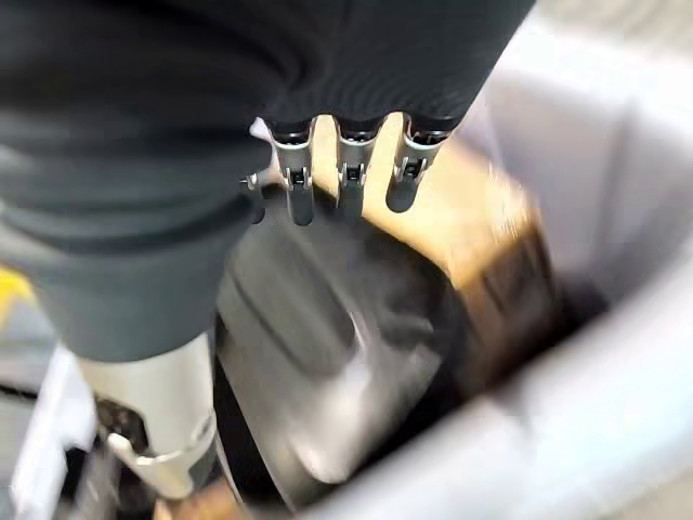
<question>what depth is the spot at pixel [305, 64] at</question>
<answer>roughly 6.5 cm</answer>
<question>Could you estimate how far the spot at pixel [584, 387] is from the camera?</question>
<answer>roughly 17.3 cm</answer>
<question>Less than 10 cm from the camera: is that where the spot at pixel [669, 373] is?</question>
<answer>no</answer>
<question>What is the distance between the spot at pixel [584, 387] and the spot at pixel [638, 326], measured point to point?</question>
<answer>roughly 4.1 cm</answer>
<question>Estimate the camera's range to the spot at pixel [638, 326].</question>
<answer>roughly 17.2 cm</answer>
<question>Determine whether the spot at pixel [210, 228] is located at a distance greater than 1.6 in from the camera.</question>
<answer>yes</answer>
